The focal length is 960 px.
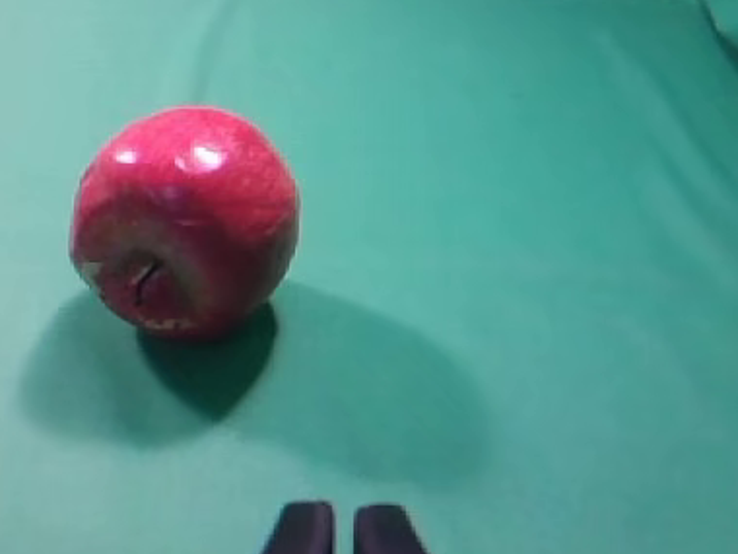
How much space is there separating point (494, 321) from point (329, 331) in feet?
0.21

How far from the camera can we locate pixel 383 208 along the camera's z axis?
42.7 cm

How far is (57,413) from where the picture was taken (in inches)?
12.35

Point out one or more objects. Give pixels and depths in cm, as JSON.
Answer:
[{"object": "apple", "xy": [185, 222], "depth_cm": 29.8}]

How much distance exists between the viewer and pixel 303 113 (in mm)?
494

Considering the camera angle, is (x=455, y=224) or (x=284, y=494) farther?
(x=455, y=224)

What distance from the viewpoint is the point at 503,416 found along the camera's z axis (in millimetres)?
329

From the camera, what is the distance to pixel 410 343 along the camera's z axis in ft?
1.17

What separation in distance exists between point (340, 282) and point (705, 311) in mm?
145

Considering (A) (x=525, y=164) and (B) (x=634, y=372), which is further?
(A) (x=525, y=164)

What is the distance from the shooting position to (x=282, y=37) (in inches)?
22.29

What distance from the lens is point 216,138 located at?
1.019ft

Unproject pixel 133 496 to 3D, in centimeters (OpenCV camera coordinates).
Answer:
(-7.2, 6.7, 28.9)

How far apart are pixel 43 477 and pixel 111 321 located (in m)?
0.07

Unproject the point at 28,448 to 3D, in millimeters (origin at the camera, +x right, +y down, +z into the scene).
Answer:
(-108, 54, 301)

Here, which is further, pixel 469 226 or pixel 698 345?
pixel 469 226

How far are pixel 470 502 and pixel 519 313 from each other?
0.10 m

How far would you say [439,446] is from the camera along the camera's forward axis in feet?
1.04
